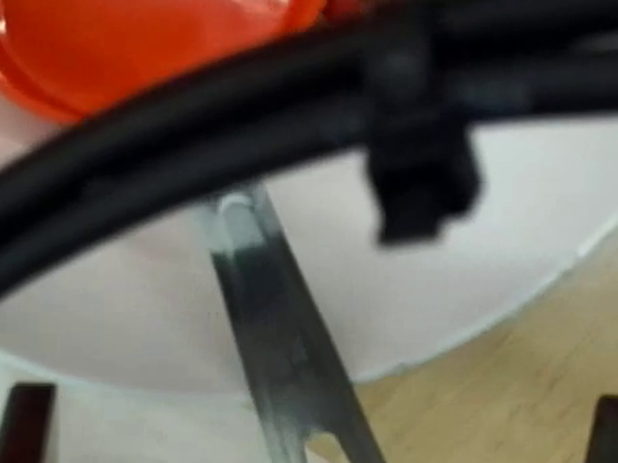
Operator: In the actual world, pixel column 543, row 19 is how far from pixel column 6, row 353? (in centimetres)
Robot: 11.8 centimetres
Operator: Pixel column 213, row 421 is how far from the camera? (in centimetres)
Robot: 26.1 centimetres
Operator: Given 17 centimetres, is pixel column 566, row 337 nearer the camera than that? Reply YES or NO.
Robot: NO
